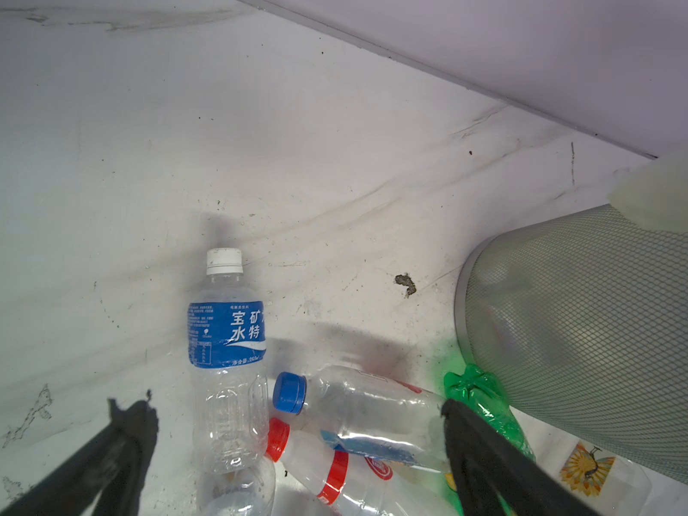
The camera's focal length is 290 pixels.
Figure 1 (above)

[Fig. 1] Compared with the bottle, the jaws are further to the right in the image.
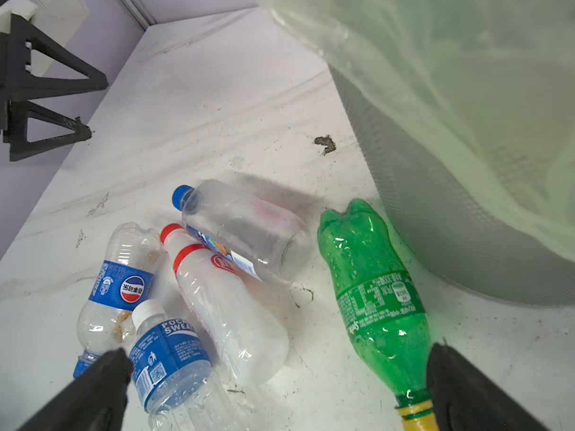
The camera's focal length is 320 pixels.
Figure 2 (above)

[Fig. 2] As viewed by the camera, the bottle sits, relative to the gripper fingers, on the right.
